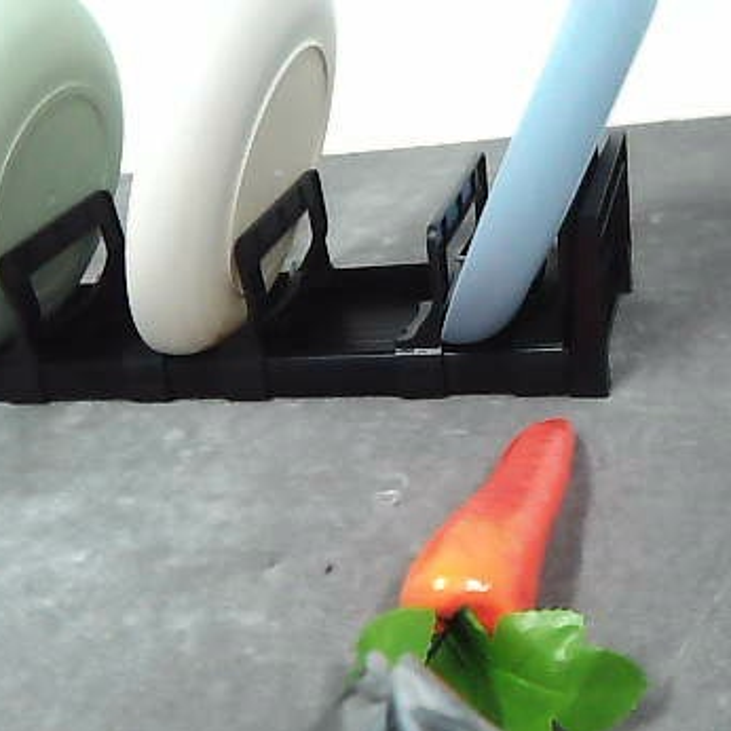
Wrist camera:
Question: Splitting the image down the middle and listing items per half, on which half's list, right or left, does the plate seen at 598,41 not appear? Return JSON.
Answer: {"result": "left"}

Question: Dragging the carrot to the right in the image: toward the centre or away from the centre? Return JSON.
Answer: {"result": "away from the centre"}

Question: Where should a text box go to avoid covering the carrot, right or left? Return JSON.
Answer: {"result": "left"}

